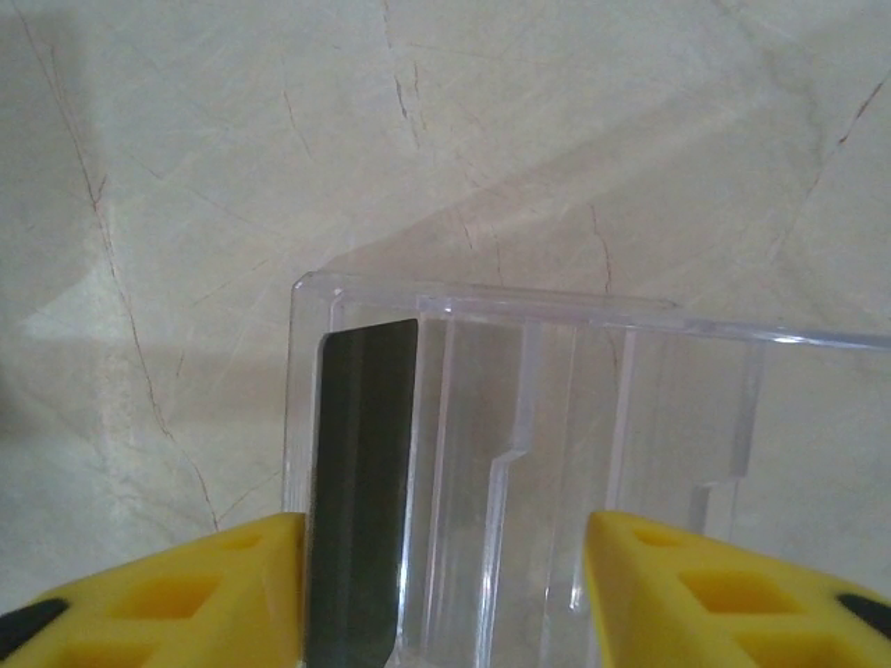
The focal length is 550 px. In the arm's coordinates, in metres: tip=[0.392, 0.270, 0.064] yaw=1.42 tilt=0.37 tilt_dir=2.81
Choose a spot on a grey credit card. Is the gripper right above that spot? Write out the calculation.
Grey credit card: pixel (366, 386)
Spot straight below the gripper: (433, 453)
Offset right in the image ≈ -0.012 m
Offset up in the image ≈ 0.028 m
Image right, in the arm's axes = (cos(yaw), sin(yaw)) = (cos(1.42), sin(1.42)) = (0.150, 0.989)
Image up, in the arm's axes = (-sin(yaw), cos(yaw)) = (-0.989, 0.150)
Move = offset right × image right + offset up × image up = -0.012 × (0.150, 0.989) + 0.028 × (-0.989, 0.150) = (-0.029, -0.008) m
New position = tip + move = (0.392, 0.270) + (-0.029, -0.008) = (0.363, 0.262) m
Length of the move = √((-0.029)² + (-0.008)²) = 0.030 m
Lined up (within 0.02 m)? 0.030 ≥ 0.02, so no
